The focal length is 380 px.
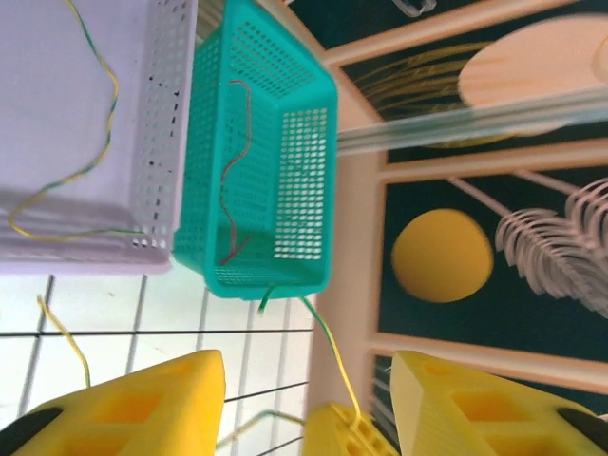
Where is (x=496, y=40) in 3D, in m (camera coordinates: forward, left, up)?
(0.520, -0.272, 0.265)

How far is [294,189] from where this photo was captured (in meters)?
0.630

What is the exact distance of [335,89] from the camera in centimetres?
61.6

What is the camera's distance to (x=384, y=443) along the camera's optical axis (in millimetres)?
239

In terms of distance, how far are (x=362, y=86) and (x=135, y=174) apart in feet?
1.408

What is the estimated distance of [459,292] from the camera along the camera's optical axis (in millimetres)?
678

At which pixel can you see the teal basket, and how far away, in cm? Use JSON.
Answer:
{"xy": [286, 142], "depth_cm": 64.7}

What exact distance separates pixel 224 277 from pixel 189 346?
119 mm

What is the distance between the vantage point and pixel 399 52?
1.859 ft

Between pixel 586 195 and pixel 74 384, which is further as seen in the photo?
pixel 586 195

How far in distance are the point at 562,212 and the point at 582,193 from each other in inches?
1.61

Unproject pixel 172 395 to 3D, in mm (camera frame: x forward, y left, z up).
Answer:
(69, 24, -31)

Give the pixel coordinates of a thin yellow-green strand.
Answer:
(337,357)

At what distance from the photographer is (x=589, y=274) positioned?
578mm

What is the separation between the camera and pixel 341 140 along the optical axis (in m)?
0.859

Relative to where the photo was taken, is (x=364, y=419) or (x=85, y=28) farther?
(x=85, y=28)

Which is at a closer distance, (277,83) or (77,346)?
(77,346)

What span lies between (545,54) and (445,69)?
137 mm

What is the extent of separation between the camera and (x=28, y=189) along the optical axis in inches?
13.47
